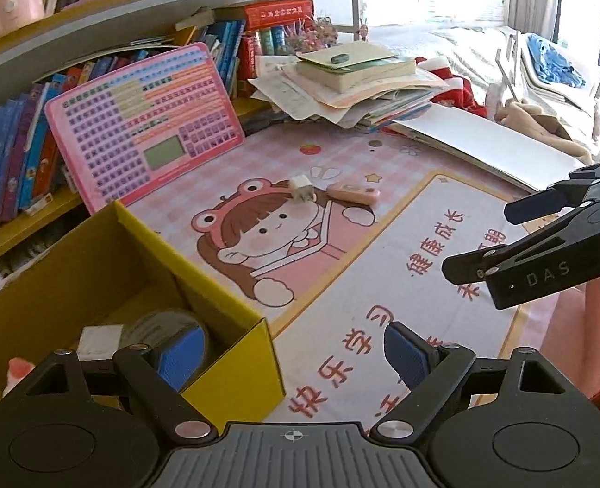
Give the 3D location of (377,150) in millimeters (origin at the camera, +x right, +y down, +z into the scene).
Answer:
(135, -163, 581)

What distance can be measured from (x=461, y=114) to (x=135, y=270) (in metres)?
0.693

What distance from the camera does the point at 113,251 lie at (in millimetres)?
315

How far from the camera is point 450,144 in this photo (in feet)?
1.698

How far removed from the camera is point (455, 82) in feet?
3.148

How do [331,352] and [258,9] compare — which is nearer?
[331,352]

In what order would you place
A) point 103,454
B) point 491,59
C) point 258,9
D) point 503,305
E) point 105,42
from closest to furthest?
point 103,454 < point 503,305 < point 105,42 < point 258,9 < point 491,59

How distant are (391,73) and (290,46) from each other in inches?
10.25

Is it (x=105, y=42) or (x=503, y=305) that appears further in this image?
(x=105, y=42)

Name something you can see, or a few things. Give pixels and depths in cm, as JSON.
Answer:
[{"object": "small white block", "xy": [97, 340], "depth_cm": 28.6}]

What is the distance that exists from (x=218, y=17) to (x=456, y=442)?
3.015ft

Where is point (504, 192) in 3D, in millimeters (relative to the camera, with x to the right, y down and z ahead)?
(323, -82, 473)

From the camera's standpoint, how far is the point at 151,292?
35.7 cm

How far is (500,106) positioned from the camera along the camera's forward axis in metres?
0.988

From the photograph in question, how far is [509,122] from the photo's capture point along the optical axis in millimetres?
944

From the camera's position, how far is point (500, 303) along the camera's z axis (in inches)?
5.53

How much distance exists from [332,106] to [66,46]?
1.889ft

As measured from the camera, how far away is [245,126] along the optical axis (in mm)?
675
